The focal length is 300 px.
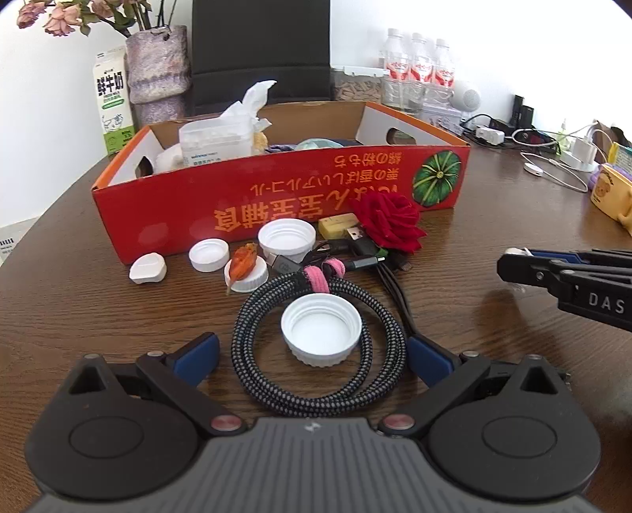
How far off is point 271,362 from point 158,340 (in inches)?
2.85

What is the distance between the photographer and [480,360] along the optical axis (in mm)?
85

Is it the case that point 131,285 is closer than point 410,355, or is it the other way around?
point 410,355

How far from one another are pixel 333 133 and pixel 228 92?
22.4 cm

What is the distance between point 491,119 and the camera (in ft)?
2.030

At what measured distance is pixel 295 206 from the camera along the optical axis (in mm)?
226

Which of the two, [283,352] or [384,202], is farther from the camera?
[384,202]

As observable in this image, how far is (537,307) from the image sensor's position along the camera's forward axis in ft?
0.582

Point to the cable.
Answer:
(391, 338)

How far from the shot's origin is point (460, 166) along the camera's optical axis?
252mm

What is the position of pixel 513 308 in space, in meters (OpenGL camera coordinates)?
(0.145, -0.032, -0.178)

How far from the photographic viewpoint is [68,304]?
0.575ft

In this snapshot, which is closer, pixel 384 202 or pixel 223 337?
pixel 223 337

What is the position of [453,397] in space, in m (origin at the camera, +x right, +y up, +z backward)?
(0.038, -0.036, -0.068)

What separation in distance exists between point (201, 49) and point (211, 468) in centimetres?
58.8

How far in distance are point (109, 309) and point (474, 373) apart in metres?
0.220

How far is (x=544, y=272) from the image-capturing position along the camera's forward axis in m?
0.137

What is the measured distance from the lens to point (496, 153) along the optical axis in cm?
48.4
